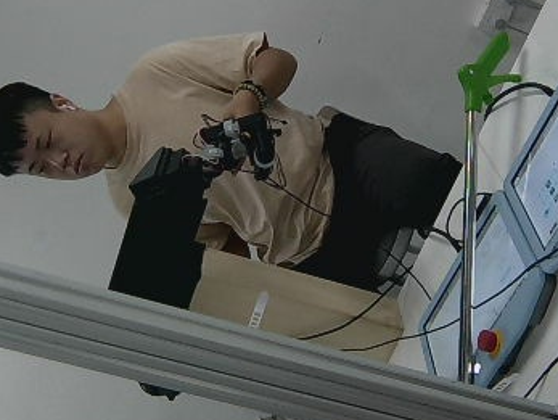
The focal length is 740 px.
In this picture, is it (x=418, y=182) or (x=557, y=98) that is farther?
(x=418, y=182)

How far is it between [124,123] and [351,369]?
1.228 metres

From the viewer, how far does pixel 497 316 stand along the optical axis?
3.362ft

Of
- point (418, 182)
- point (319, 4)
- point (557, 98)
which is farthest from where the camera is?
point (319, 4)

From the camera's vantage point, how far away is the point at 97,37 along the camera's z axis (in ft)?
7.931

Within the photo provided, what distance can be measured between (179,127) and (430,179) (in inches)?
23.73

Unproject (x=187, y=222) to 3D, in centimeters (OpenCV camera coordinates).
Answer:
(-16.0, 2.2, 130.8)

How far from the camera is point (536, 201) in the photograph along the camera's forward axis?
39.63 inches

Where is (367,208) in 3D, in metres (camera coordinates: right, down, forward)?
(0.193, -0.004, 1.632)

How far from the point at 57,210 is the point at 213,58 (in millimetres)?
1245

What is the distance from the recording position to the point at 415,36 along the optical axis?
244.3 cm

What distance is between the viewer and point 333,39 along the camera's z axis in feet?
7.997

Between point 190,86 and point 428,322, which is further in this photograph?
point 190,86

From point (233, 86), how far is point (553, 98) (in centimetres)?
87.8

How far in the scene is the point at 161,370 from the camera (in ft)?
2.039

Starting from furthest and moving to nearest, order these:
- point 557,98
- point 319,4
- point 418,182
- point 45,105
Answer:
point 319,4
point 45,105
point 418,182
point 557,98

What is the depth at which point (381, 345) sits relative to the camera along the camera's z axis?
1.409 m

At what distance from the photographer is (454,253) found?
1.271m

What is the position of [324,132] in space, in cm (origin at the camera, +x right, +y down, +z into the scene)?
(10.7, -18.3, 175.5)

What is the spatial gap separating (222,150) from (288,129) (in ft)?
1.404

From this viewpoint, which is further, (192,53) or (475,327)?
(192,53)

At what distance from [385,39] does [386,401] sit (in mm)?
1962

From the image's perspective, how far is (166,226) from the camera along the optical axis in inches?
51.15
